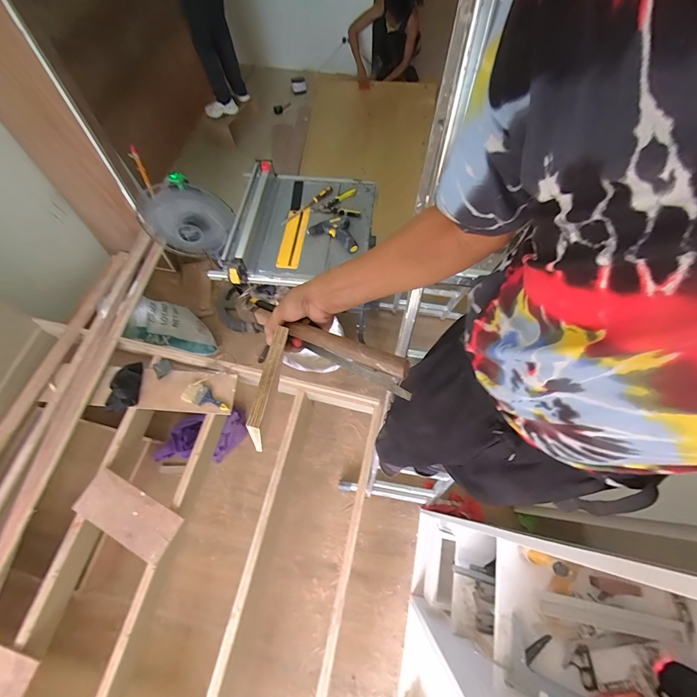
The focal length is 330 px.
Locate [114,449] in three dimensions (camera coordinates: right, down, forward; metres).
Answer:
(-1.059, 0.458, 1.515)

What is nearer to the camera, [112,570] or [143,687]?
[143,687]

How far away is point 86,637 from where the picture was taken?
4.580 feet

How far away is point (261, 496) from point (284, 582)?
1.351ft

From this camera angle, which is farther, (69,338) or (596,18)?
(69,338)

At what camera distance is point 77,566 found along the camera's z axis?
52.93 inches

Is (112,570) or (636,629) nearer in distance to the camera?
(636,629)

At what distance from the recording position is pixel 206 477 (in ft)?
5.858

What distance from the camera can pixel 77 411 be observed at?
5.171 feet

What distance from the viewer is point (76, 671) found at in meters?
1.310

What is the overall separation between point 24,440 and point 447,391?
182.0 centimetres

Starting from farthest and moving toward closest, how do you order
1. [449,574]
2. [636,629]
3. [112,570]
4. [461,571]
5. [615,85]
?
[112,570], [449,574], [461,571], [636,629], [615,85]

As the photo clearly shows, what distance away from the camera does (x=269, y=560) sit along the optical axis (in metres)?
1.587

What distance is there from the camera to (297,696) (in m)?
1.428

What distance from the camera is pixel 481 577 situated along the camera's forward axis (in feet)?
4.009

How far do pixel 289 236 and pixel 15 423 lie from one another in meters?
1.459

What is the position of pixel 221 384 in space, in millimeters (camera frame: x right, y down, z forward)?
(-609, 174, 1603)

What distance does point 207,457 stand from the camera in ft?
5.909

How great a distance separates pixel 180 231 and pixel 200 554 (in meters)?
1.446

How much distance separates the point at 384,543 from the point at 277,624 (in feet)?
1.959

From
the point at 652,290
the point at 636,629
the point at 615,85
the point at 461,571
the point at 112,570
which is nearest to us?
the point at 615,85

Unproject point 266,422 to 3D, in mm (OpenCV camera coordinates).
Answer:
(-454, 409, 1855)

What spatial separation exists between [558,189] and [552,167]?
0.050 feet
